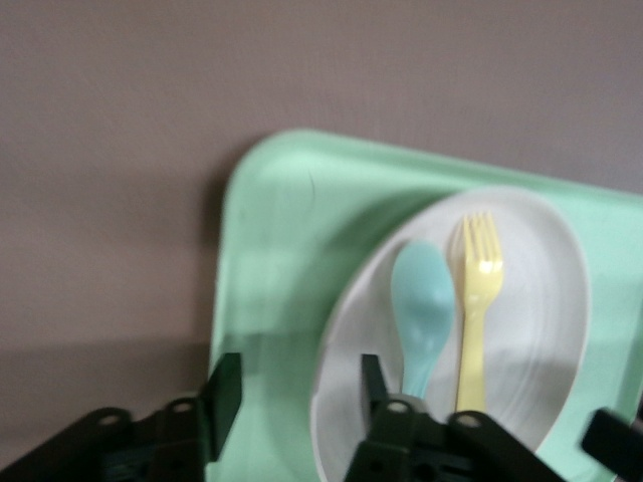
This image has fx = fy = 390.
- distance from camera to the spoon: 17.2 centimetres
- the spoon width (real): 2.7 centimetres
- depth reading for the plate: 23.1 centimetres
